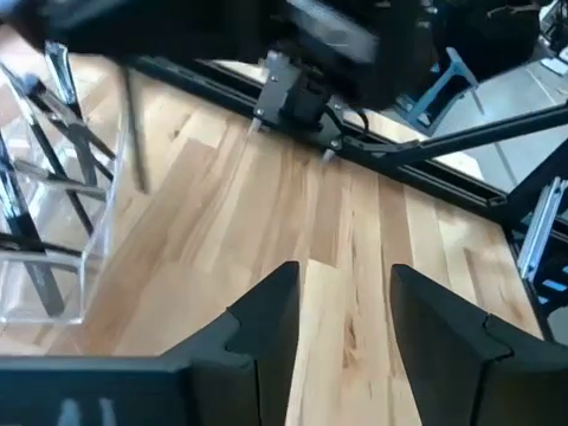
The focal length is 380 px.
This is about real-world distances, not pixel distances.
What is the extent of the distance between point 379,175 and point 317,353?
0.305 meters

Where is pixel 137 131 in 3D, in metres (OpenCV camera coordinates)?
(-0.157, -0.088, 0.430)

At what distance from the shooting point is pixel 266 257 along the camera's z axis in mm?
379

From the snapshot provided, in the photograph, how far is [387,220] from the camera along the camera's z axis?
1.605 ft

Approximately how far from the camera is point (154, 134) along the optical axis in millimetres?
438

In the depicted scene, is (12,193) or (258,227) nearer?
(12,193)

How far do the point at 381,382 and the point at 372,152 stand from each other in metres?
0.319

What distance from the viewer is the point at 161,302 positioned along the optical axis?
31.1cm

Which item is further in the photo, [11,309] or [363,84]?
[11,309]

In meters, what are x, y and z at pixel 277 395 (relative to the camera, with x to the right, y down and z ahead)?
(-0.001, 0.035, 0.073)

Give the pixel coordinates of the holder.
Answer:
(38, 259)

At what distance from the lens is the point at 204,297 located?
32.7cm

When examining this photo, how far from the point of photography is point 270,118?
0.499 m

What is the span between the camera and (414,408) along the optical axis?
321mm

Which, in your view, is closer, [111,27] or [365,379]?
[111,27]

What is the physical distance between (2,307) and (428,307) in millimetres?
295

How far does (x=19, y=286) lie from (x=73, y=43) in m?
0.205

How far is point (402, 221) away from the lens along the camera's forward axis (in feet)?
1.641
